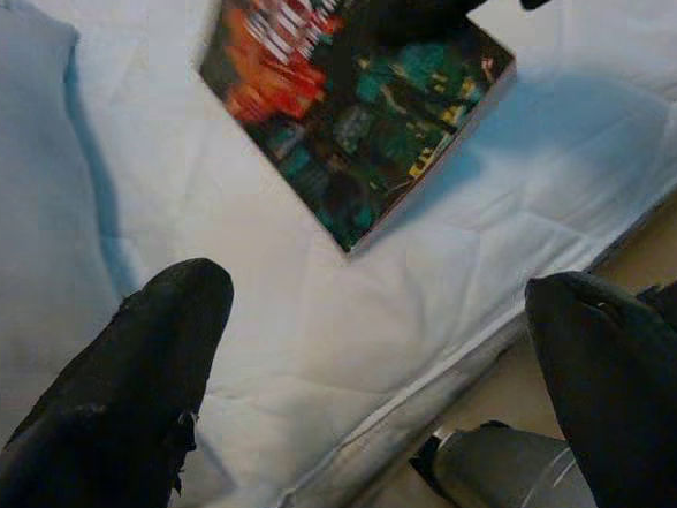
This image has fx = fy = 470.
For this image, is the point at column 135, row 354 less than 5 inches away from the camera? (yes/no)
yes
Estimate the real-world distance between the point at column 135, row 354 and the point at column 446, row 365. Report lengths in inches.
12.3 inches
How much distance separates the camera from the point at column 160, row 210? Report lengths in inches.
13.5 inches
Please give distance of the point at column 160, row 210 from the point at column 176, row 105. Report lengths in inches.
3.8 inches
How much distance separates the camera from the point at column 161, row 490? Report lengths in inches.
2.9 inches
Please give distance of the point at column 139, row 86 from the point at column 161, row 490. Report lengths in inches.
15.4 inches
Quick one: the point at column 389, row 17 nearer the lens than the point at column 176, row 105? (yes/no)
yes
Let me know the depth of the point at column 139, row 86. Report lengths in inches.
15.5 inches
